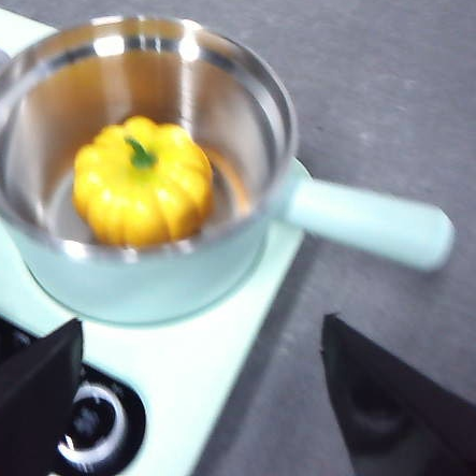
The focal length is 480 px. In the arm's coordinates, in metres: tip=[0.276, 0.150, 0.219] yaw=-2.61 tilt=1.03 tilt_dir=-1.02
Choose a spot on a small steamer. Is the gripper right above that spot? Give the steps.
Small steamer: at (161, 251)
Going straight down, the gripper lands: below the picture
Error right in the picture ≈ -0.018 m
Error up in the picture ≈ 0.057 m
Picture right, in the arm's axes = (cos(yaw), sin(yaw)) = (cos(-2.61), sin(-2.61)) = (-0.862, -0.507)
Picture up, in the arm's axes = (-sin(yaw), cos(yaw)) = (0.507, -0.862)
Move = error right · picture right + error up · picture up = -0.018 · (-0.862, -0.507) + 0.057 · (0.507, -0.862) = (0.044, -0.040) m
New position = tip + move = (0.276, 0.150) + (0.044, -0.040) = (0.320, 0.110) m
Distance to move = √(0.044² + (-0.040)²) = 0.059 m
Lined up (within 0.02 m)? 0.059 ≥ 0.02, so no
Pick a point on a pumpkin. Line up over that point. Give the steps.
Pumpkin: at (141, 181)
Going straight down, the gripper lands: below the picture
Error right in the picture ≈ -0.034 m
Error up in the picture ≈ 0.121 m
Picture right, in the arm's axes = (cos(yaw), sin(yaw)) = (cos(-2.61), sin(-2.61)) = (-0.862, -0.507)
Picture up, in the arm's axes = (-sin(yaw), cos(yaw)) = (0.507, -0.862)
Move = error right · picture right + error up · picture up = -0.034 · (-0.862, -0.507) + 0.121 · (0.507, -0.862) = (0.091, -0.087) m
New position = tip + move = (0.276, 0.150) + (0.091, -0.087) = (0.367, 0.063) m
Distance to move = √(0.091² + (-0.087)²) = 0.126 m
Lined up to begin with (within 0.02 m)? 0.126 ≥ 0.02, so no
